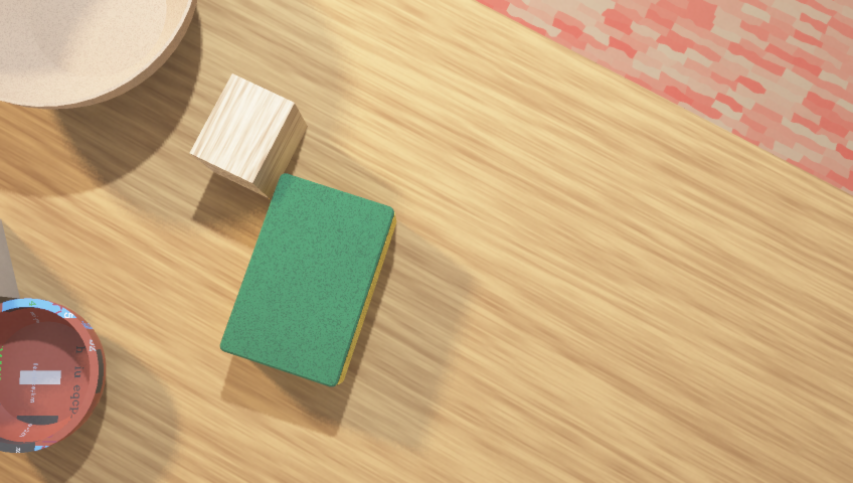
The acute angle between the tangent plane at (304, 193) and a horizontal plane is 0°.
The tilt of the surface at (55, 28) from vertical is 90°.
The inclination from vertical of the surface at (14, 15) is 46°.
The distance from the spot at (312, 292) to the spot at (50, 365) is 156 millimetres.
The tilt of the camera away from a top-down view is 8°.
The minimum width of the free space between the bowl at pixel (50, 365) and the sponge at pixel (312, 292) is 65 millimetres.
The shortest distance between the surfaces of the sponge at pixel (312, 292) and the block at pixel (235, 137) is 8 millimetres.
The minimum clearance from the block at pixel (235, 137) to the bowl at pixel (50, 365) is 105 millimetres.
